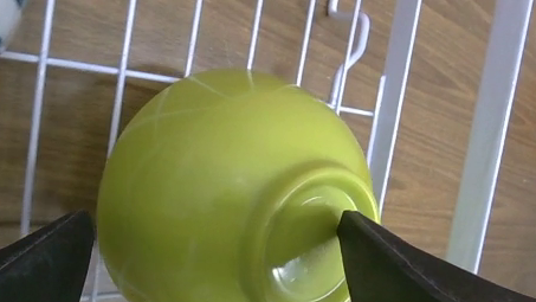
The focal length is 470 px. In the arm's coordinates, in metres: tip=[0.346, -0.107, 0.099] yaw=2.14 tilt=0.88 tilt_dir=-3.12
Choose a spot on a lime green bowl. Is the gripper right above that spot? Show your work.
Lime green bowl: at (232, 177)
Where the gripper would land: (213, 222)
Error right in the picture: about 0.000 m
Error up in the picture: about 0.017 m
Picture right, in the arm's axes = (cos(yaw), sin(yaw)) = (cos(2.14), sin(2.14)) = (-0.539, 0.842)
Picture up, in the arm's axes = (-sin(yaw), cos(yaw)) = (-0.842, -0.539)
Move = error right * picture right + error up * picture up = 0.000 * (-0.539, 0.842) + 0.017 * (-0.842, -0.539) = (-0.014, -0.009) m
Target = tip + move = (0.346, -0.107) + (-0.014, -0.009) = (0.332, -0.116) m
Distance to move = sqrt((-0.014)^2 + (-0.009)^2) = 0.017 m
Lined up (within 0.02 m)? 0.017 < 0.02, so yes
